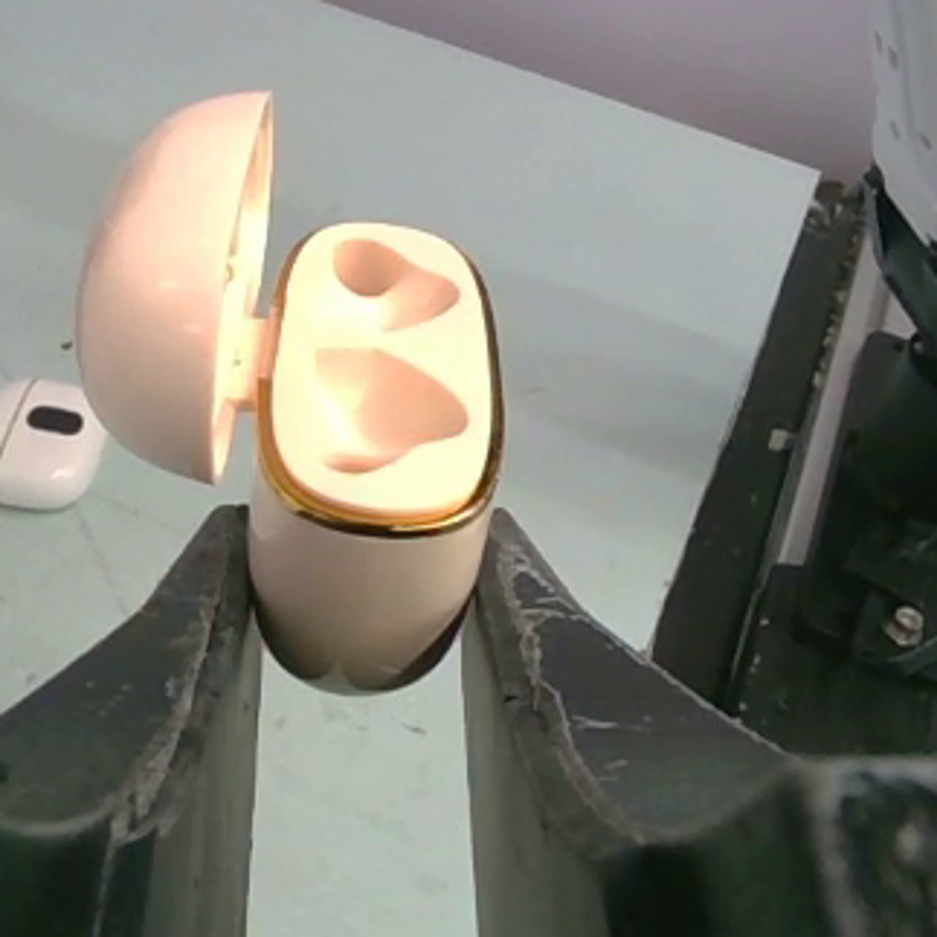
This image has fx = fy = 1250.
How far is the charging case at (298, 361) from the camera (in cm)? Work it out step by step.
Physical size: about 5.1 cm
Endpoints: (140, 150), (471, 591)
Size in the image = sqrt((471 - 140)^2 + (591 - 150)^2) = 551 px
Depth = focal length * physical size / size in the image = 1250 * 5.1 / 551 = 11.6 cm
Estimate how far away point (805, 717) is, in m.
0.409
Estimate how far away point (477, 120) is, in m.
0.694
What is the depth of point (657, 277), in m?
0.602
